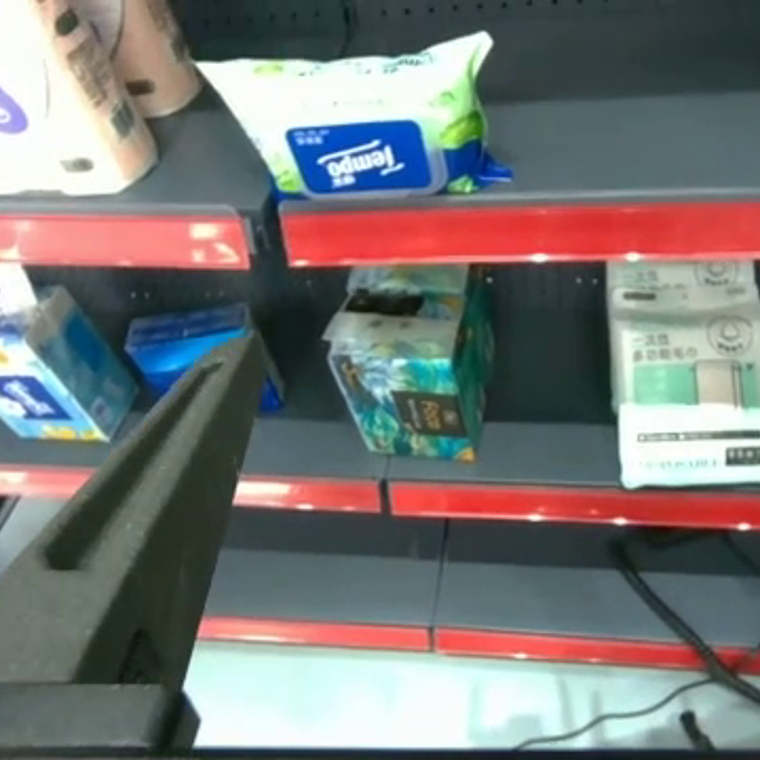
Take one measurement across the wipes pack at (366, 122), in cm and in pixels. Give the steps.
Real span ~ 15.7 cm
Opposite edges: (249, 135), (480, 111)
Span in the image = sqrt((480 - 249)**2 + (135 - 111)**2) = 232 px
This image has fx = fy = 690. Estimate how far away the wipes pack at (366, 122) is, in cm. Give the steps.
Distance from the camera = focal length * real span / span in the image = 690 * 15.7 / 232 = 46.7 cm
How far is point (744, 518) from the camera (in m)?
0.772
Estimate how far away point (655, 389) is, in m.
0.765
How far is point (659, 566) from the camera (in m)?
1.086
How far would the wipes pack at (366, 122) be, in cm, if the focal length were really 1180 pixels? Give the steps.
Distance from the camera = focal length * real span / span in the image = 1180 * 15.7 / 232 = 79.9 cm
